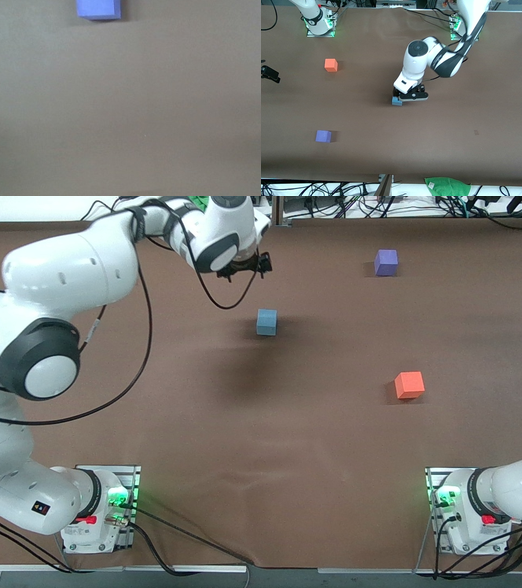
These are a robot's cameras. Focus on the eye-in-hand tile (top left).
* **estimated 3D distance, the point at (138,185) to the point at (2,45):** 0.362 metres
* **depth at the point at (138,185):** 0.583 metres
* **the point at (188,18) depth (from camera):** 0.523 metres
